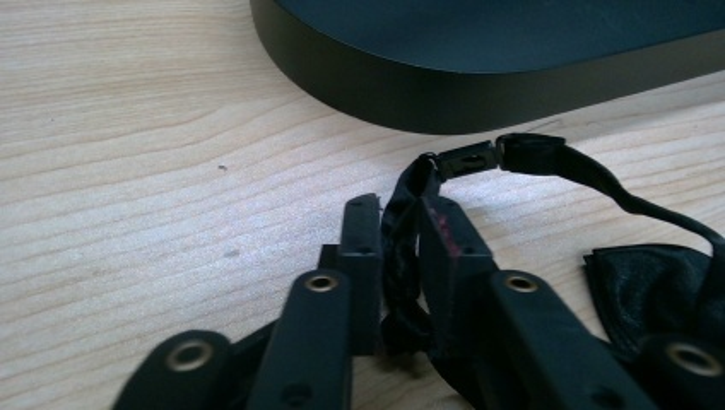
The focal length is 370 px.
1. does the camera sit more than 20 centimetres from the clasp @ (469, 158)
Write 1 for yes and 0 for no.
0
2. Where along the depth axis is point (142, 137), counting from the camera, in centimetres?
12.5
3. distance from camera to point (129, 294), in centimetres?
10.2
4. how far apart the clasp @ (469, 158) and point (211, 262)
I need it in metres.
0.079
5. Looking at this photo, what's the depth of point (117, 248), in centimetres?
10.7
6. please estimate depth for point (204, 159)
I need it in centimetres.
12.3
